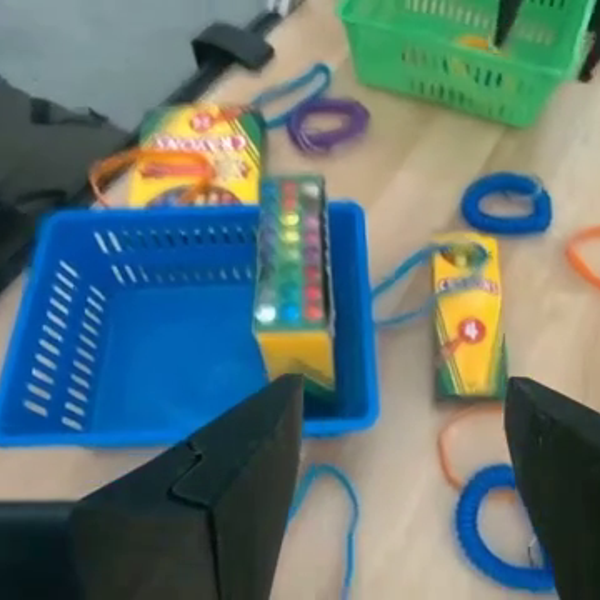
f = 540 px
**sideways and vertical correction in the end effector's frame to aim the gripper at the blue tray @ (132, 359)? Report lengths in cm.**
Shift 13.2 cm to the left and 7.1 cm down.

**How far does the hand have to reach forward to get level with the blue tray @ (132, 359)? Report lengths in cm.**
Still 15.8 cm.

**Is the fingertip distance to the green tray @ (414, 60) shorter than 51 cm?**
Yes.

